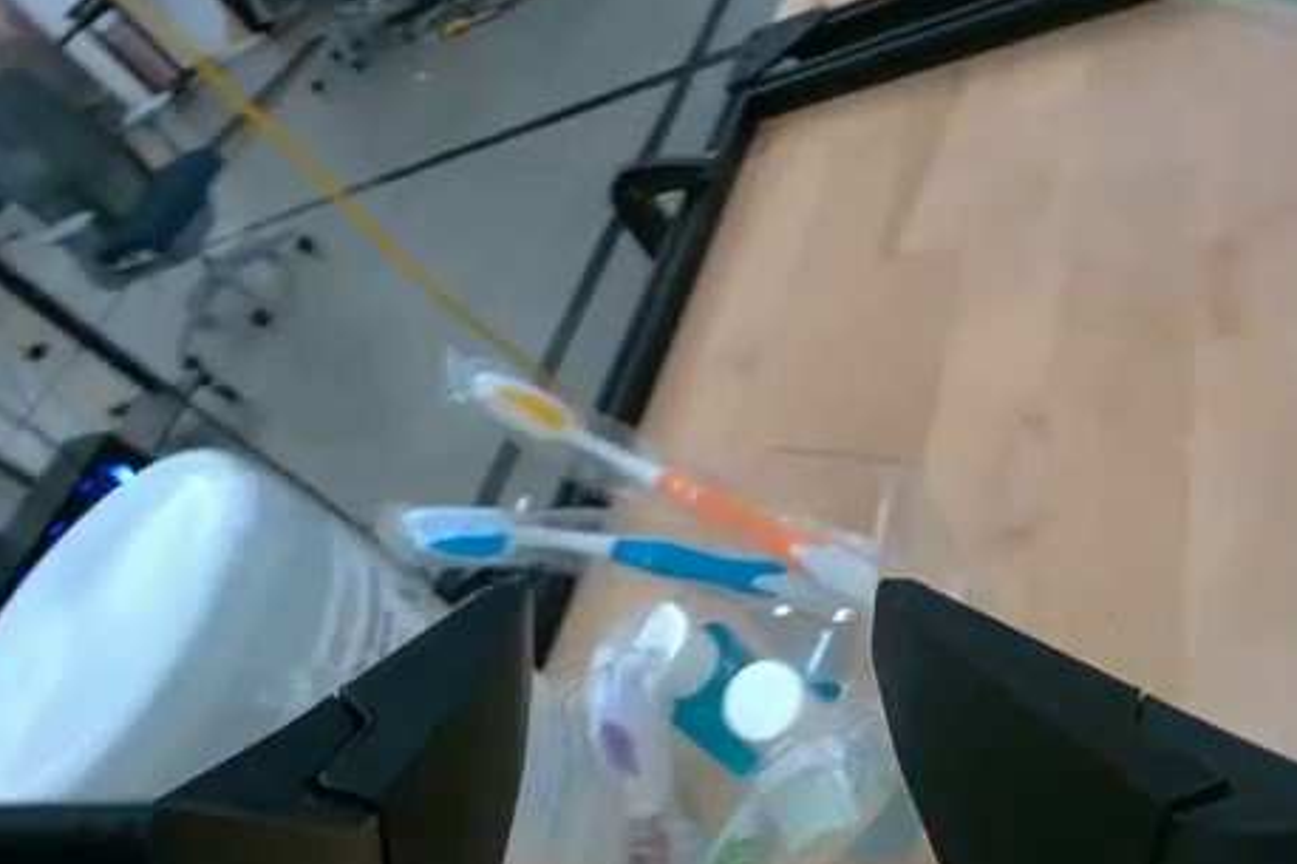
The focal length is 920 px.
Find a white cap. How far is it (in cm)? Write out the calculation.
Pixel: (766, 695)
Edges: (734, 731), (794, 671)
Apparent size = sqrt((794 - 734)**2 + (731 - 671)**2) = 85 px
Actual size ~ 2.2 cm
Depth = focal length * actual size / apparent size = 920 * 2.2 / 85 = 23.8 cm
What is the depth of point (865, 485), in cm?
38.3
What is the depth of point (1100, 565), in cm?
30.9
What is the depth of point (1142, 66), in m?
0.436
